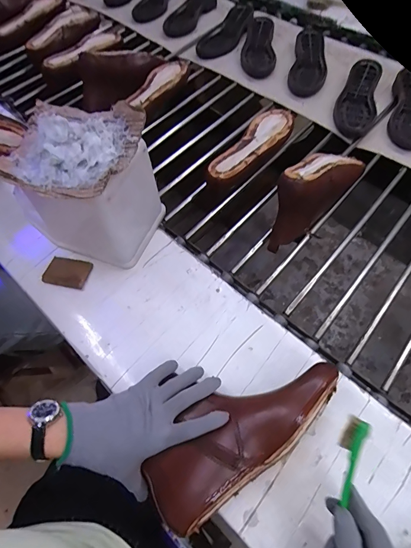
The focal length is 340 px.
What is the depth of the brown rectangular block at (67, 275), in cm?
56.1
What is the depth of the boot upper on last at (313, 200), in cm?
62.4
